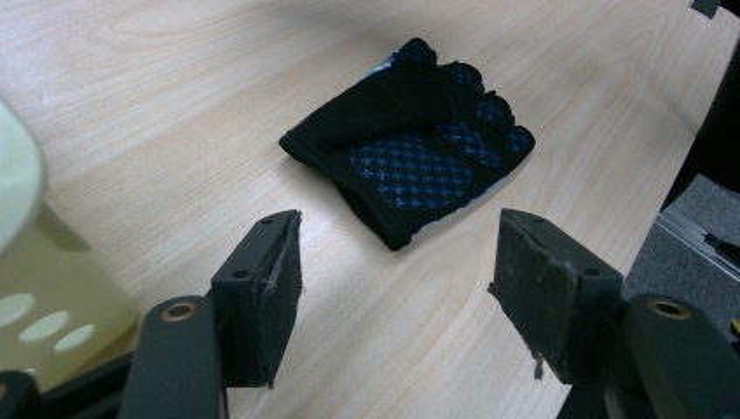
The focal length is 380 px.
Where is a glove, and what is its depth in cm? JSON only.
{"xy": [414, 142], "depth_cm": 17.3}
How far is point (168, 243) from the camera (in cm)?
13.8
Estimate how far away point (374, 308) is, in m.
0.141
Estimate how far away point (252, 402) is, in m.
0.118
